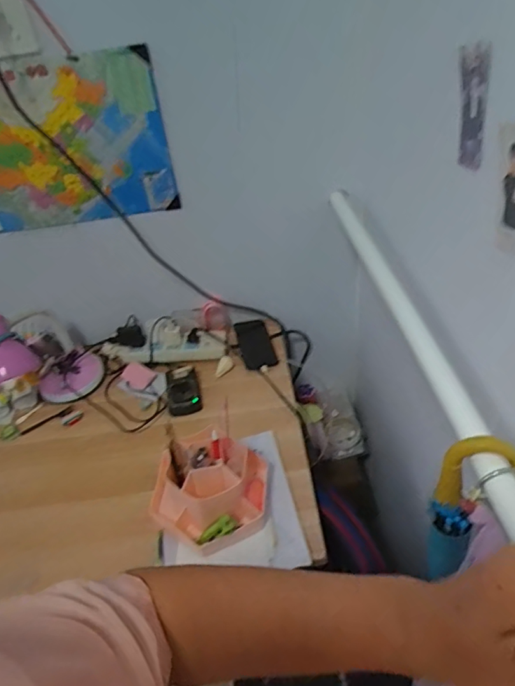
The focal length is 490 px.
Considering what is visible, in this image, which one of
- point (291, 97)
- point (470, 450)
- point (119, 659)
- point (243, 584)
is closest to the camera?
point (119, 659)

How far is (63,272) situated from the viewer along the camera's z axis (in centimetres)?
119.6

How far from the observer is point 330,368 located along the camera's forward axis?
4.433ft

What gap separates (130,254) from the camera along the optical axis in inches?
46.54

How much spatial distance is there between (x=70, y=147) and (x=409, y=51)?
0.746m

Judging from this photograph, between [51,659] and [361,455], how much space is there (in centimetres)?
103.8

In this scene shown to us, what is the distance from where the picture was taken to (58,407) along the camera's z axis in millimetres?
1042

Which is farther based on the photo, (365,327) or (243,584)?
(365,327)

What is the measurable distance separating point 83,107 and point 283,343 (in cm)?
62.4

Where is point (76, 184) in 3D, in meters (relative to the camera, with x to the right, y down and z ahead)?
(-0.350, -0.306, 0.943)

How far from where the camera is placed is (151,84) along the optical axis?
0.848 meters

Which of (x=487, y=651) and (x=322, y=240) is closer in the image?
(x=487, y=651)

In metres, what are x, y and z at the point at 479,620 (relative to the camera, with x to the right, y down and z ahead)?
(0.110, 0.138, 0.243)

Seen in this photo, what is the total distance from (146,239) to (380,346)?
0.657m

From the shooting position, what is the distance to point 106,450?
0.943 metres

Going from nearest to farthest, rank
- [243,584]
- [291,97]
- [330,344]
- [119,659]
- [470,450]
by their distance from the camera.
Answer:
[119,659], [243,584], [470,450], [291,97], [330,344]

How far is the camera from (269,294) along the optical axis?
1.336m

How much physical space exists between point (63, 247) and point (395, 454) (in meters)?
0.998

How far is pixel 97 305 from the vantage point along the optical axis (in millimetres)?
1362

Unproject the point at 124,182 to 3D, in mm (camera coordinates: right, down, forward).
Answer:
(-262, -315, 961)

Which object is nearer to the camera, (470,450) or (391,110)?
(470,450)

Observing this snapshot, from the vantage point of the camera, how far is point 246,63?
0.915m

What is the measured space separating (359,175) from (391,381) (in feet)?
1.792
